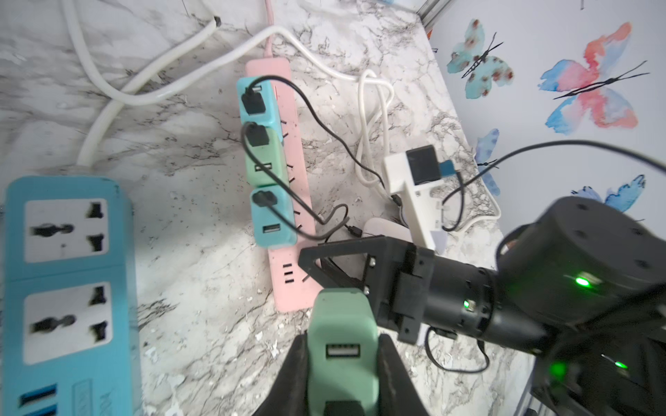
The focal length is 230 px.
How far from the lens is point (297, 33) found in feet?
1.018

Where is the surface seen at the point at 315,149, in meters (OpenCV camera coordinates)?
(-0.026, -0.072, 0.285)

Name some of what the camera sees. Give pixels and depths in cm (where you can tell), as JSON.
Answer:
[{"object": "green charger", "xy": [340, 313]}, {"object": "blue power strip", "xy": [68, 288], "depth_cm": 13.5}, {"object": "pink power strip", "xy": [292, 299], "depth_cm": 20.5}]

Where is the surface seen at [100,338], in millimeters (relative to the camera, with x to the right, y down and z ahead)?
(-139, 70, 137)

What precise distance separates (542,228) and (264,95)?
216 millimetres

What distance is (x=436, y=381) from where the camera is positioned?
31.2 centimetres

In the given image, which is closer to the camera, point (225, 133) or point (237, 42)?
point (225, 133)

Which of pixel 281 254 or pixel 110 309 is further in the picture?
pixel 281 254

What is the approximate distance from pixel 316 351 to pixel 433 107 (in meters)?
0.493

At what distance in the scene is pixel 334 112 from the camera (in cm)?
31.5

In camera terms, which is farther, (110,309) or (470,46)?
(470,46)

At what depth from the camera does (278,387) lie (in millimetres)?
60

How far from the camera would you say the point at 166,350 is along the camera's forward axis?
0.175 meters

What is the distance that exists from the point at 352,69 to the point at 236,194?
0.258m

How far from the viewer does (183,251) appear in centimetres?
19.3

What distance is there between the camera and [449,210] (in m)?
0.416

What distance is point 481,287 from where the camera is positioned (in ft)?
0.573

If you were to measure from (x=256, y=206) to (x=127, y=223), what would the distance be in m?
0.086
